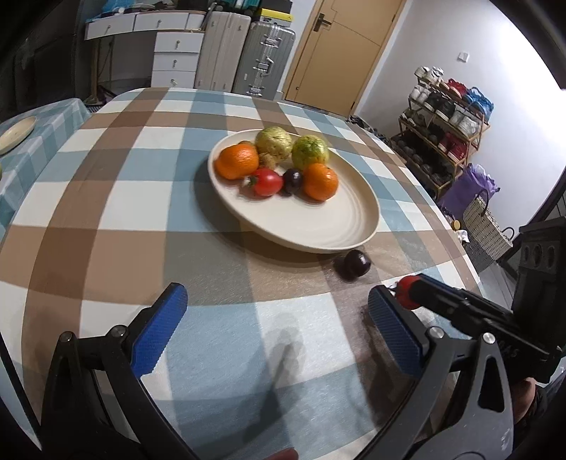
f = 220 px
depth at the spot at pixel <412, 61>: 1.72 m.
depth at the spot at pixel <449, 249>: 0.34 m.
depth at the spot at pixel <202, 87>: 1.48 m.
depth at the spot at pixel <318, 105>: 2.57 m.
depth at the spot at pixel <289, 90>: 2.32 m.
depth at the spot at pixel <404, 377>: 0.15 m.
distance from camera to the spot at pixel <390, 104>: 2.18 m.
